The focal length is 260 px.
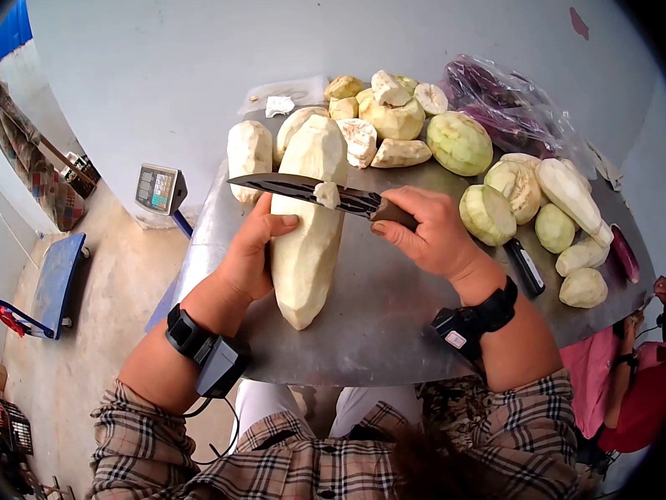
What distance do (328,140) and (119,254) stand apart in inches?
67.67

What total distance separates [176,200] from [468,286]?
76.4 cm

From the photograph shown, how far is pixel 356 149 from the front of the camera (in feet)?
1.371

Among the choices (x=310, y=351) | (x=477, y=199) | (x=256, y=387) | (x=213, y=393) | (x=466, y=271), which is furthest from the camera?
(x=256, y=387)

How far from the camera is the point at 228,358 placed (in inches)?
7.69

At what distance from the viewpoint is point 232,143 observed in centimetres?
38.3

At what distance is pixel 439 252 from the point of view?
8.74 inches

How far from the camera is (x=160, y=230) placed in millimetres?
1349

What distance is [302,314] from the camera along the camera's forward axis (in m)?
0.255

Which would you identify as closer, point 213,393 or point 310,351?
point 213,393

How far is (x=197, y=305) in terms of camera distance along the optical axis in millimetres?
217

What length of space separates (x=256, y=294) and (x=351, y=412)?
413mm

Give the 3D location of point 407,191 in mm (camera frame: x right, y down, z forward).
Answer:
(72, -56, 235)

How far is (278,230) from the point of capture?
0.211m

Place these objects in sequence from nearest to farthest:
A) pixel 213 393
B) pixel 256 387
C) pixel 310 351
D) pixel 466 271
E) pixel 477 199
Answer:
1. pixel 213 393
2. pixel 466 271
3. pixel 310 351
4. pixel 477 199
5. pixel 256 387

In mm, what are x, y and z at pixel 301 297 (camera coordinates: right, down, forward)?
(-30, 46, 243)

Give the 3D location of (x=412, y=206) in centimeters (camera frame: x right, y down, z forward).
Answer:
(7.5, -4.1, 22.9)

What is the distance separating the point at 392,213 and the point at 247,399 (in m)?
0.538

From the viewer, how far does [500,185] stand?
36.2 centimetres

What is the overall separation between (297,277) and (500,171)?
391 mm

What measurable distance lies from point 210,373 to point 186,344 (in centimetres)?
3.7

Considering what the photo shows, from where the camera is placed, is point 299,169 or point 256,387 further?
point 256,387
